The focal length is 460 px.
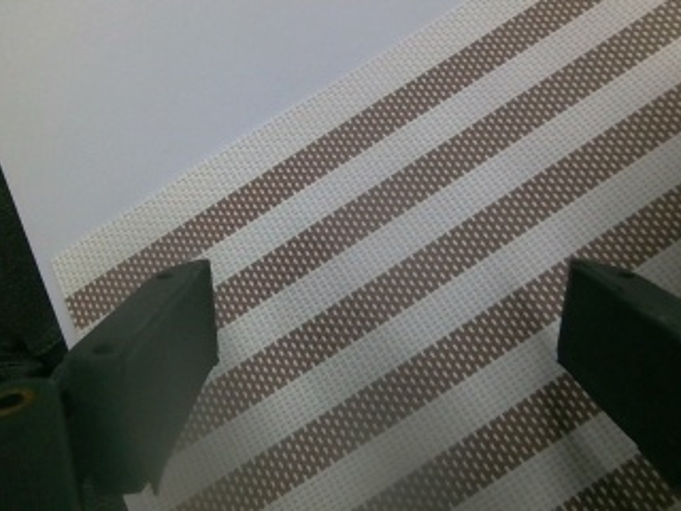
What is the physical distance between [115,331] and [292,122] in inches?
3.61

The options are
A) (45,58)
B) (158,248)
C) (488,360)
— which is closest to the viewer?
(488,360)

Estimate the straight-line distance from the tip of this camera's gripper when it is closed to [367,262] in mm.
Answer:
16

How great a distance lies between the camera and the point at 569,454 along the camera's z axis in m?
0.108

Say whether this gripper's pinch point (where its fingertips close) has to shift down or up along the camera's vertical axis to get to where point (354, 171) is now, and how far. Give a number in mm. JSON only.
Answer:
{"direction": "up", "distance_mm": 31}

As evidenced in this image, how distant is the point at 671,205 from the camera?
0.387 ft

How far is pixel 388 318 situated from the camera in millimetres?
122

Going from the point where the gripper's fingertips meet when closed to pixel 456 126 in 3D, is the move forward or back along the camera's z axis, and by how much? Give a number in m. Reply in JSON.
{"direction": "forward", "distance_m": 0.021}

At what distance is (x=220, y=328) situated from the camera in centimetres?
12.9

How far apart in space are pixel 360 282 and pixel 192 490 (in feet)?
0.228

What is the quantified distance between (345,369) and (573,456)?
2.28 inches

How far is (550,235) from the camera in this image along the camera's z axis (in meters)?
0.121

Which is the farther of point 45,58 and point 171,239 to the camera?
point 45,58

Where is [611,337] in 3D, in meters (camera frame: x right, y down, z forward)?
(0.045, 0.014, 0.076)

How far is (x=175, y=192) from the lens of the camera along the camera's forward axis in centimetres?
14.2

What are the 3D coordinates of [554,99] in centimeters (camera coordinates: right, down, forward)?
(6.1, -4.5, 13.0)

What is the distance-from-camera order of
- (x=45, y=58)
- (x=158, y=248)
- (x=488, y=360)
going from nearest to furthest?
(x=488, y=360)
(x=158, y=248)
(x=45, y=58)

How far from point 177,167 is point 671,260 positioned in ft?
0.463

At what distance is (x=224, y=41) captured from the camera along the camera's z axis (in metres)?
0.155

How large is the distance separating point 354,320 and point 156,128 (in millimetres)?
91

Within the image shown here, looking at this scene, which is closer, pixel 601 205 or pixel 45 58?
pixel 601 205

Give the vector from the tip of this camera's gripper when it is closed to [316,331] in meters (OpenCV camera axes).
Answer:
(-0.017, 0.014, 0.013)

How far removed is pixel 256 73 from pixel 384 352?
0.319ft

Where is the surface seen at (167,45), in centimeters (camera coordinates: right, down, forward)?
(-6.0, -7.2, 15.9)

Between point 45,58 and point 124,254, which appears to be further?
point 45,58

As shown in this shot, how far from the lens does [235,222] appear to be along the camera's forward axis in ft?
0.449

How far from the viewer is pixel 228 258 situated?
0.134 meters
